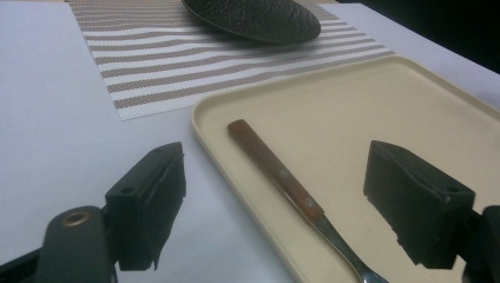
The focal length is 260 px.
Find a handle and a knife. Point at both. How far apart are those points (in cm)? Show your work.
Handle: at (250, 143), depth: about 19.6 cm
Knife: at (239, 130), depth: about 20.3 cm
Difference across the image: about 1.3 cm
Depth difference = 20.3 - 19.6 = 0.7 cm
Distance = sqrt(difference across the image^2 + depth difference^2) = sqrt(1.3^2 + 0.7^2) = 1.5 cm
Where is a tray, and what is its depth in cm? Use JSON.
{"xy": [318, 113], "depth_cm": 25.7}
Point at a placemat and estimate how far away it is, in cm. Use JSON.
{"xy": [169, 61], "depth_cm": 26.9}
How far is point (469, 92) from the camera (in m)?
0.389
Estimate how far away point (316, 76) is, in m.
0.298
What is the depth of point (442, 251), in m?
0.066
